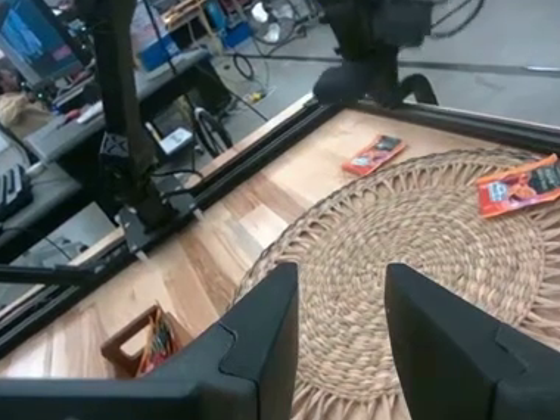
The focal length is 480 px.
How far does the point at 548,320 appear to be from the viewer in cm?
32.7

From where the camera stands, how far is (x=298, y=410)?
38.1cm

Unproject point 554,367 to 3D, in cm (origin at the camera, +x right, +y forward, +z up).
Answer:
(3.5, 6.0, -2.0)

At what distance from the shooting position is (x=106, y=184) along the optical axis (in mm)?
731

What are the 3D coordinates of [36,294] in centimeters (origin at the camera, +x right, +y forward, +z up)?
(-39.9, 80.1, -13.7)

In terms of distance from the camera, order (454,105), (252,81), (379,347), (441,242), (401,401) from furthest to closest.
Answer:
(252,81) → (454,105) → (441,242) → (379,347) → (401,401)

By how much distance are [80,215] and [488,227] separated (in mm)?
932

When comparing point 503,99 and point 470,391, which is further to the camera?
point 503,99

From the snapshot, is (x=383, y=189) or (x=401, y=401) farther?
(x=383, y=189)

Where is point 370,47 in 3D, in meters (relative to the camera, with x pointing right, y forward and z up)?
(0.102, 0.529, 0.182)

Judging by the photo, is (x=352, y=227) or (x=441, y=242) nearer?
(x=441, y=242)

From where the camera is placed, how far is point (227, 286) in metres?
0.58

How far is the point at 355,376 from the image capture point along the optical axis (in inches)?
14.83

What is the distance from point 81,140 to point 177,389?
3.596ft

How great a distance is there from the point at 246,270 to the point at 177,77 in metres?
0.70

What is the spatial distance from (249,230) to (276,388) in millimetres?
587

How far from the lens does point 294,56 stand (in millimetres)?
4761

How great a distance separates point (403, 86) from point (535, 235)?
0.37 meters

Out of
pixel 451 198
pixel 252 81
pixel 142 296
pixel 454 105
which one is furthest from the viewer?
pixel 252 81

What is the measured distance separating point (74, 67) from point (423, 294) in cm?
143.8

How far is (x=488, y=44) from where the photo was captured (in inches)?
118.76

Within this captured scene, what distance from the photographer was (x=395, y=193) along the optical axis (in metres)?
0.54

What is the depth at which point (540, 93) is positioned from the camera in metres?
2.31
